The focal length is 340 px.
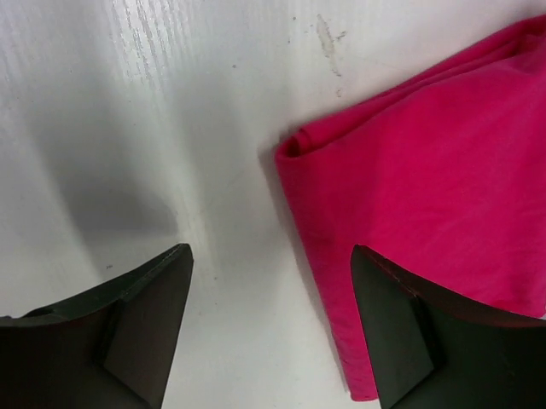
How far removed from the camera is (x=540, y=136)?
21.0 cm

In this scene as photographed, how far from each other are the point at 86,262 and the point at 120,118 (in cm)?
6.4

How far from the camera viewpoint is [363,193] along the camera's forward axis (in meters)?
0.17

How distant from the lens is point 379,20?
0.16m

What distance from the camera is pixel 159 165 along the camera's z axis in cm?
13.9

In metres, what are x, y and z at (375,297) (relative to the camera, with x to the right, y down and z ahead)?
(0.035, 0.032, 0.111)

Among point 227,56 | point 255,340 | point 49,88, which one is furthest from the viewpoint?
point 255,340

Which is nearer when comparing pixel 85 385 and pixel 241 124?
pixel 85 385

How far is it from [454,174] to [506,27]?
87 mm

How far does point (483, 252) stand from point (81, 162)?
27.1 centimetres

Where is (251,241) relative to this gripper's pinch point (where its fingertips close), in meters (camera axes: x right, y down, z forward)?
(-0.010, 0.000, 0.032)

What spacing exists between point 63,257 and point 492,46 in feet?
0.79

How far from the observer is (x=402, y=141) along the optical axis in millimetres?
160

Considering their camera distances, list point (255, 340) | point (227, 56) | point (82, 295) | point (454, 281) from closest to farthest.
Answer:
point (82, 295), point (227, 56), point (255, 340), point (454, 281)

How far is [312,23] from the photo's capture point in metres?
0.14

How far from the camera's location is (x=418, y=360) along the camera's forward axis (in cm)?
7.9

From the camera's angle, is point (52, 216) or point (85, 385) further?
point (52, 216)

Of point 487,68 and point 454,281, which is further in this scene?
point 454,281

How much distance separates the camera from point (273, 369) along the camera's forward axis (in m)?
0.24

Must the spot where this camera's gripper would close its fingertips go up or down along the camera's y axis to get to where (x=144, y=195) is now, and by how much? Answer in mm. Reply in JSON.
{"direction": "up", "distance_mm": 24}

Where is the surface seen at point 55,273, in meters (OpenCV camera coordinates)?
(-0.090, 0.029, 0.139)

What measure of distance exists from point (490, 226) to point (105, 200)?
24.9cm

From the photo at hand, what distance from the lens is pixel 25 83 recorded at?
107 millimetres

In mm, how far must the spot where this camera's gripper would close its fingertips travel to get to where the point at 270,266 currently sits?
49

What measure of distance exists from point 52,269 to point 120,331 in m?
0.08

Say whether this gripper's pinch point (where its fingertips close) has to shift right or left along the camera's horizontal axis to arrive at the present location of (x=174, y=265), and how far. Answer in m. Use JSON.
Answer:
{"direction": "left", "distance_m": 0.035}

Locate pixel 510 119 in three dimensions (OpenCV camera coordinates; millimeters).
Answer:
(133, -46, 183)
